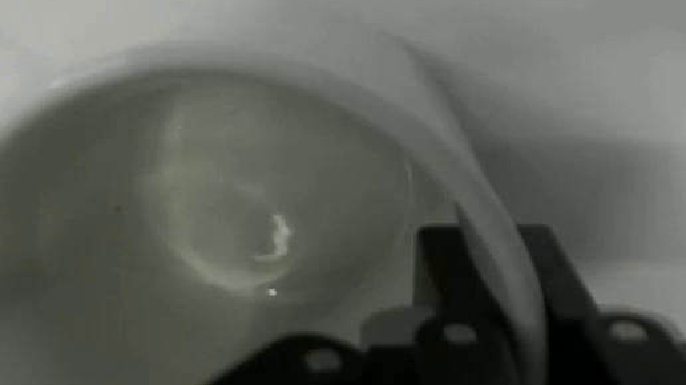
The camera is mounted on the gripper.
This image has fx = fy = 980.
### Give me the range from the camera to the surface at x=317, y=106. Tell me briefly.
The surface at x=317, y=106 appears at a camera distance of 8.1 inches.

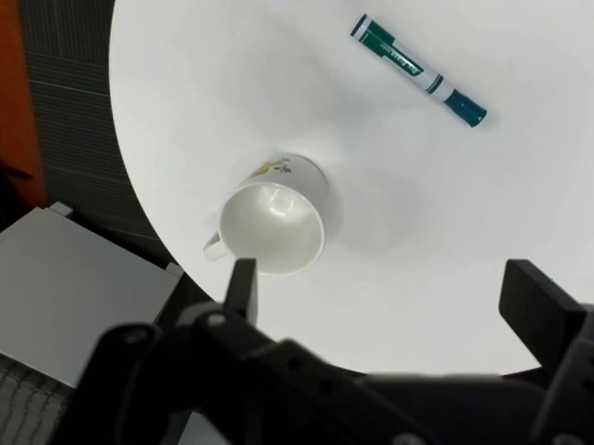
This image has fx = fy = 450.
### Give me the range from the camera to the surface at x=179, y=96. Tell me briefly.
The surface at x=179, y=96 appears at a camera distance of 16.7 inches.

